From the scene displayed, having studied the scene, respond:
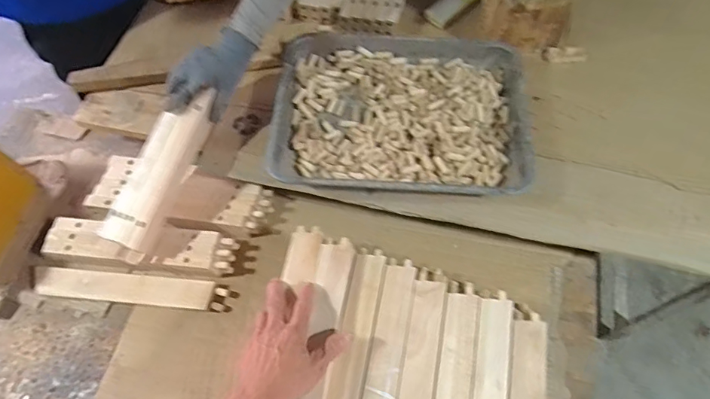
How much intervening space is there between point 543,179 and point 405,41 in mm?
325

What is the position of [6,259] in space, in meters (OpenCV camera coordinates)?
(-0.551, 0.095, 0.733)

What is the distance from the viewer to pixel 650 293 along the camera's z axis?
1318mm

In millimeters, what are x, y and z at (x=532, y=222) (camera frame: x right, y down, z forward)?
(265, 34, 692)

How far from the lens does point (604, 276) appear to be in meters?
1.36

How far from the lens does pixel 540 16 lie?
74.9cm

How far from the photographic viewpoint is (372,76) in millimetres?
784

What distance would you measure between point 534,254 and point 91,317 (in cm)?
69.2

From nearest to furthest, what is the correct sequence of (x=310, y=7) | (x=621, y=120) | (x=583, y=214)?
(x=583, y=214), (x=621, y=120), (x=310, y=7)

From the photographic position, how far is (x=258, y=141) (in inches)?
29.24

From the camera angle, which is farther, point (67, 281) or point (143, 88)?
point (143, 88)

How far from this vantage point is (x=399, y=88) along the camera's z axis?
769 millimetres

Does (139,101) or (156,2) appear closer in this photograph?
(139,101)

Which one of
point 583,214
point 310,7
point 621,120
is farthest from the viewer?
point 310,7

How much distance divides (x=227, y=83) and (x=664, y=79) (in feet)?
2.40

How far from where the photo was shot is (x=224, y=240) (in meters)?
0.73

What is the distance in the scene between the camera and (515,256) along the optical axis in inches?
28.79

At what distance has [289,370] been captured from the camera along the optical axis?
523mm

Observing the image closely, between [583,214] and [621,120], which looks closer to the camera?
[583,214]

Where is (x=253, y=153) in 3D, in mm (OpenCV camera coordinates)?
(-162, -73, 742)

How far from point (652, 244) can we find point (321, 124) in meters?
0.52

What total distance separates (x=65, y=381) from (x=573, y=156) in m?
0.83

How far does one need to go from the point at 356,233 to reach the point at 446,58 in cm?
33.3
